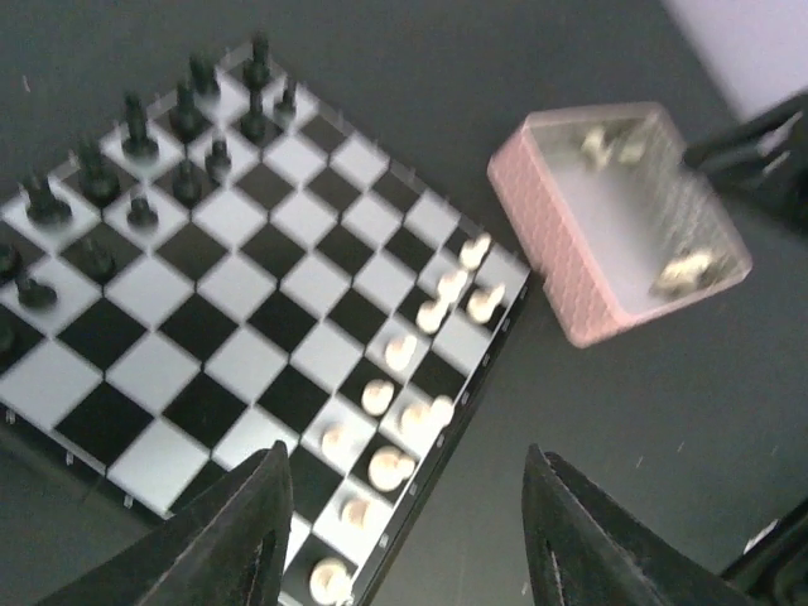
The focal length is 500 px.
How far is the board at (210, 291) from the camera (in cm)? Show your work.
Real size ~ 24.9 cm
Endpoints: (72, 209), (456, 439)
Size in pixels = sqrt((456 - 72)**2 + (439 - 209)**2) = 448 px
Distance from the camera = focal length * real size / size in pixels = 500 * 24.9 / 448 = 27.8 cm
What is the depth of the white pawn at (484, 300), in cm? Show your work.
Real size ~ 2.6 cm
Endpoints: (472, 320), (492, 288)
Size in pixels = sqrt((492 - 472)**2 + (320 - 288)**2) = 38 px
Distance from the camera = focal length * real size / size in pixels = 500 * 2.6 / 38 = 34.2 cm
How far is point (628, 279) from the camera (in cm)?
42.1
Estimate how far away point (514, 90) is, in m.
0.460
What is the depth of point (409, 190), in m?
0.351
